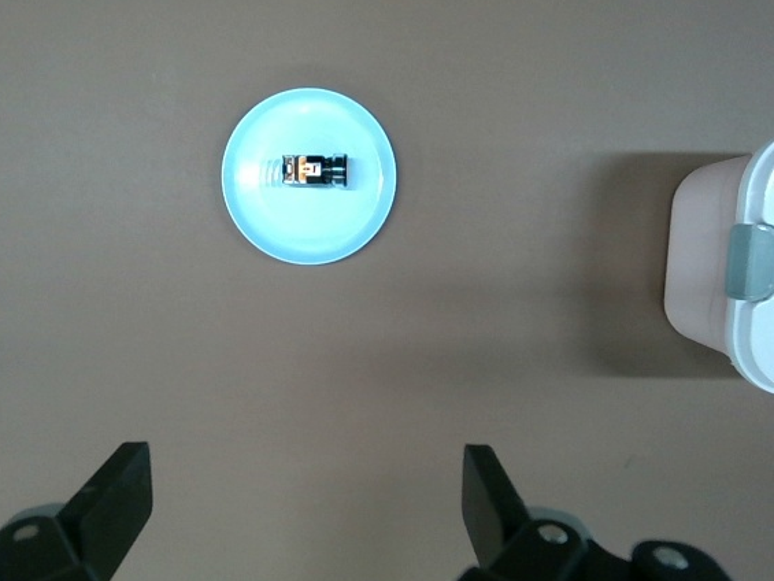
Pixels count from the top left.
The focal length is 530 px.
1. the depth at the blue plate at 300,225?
Looks like 584 millimeters.
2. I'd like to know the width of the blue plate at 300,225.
It's about 184 millimeters across.
